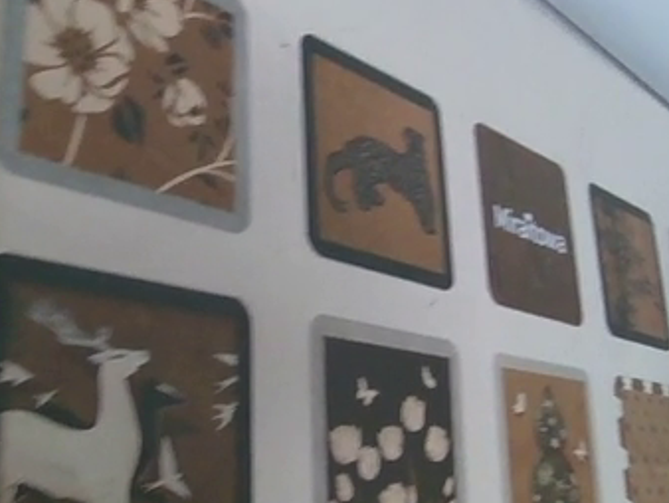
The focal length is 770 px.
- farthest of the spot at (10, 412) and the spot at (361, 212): the spot at (361, 212)
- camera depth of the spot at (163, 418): 0.094 m
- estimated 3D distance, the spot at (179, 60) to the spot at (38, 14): 0.022 m
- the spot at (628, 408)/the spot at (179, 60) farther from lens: the spot at (628, 408)
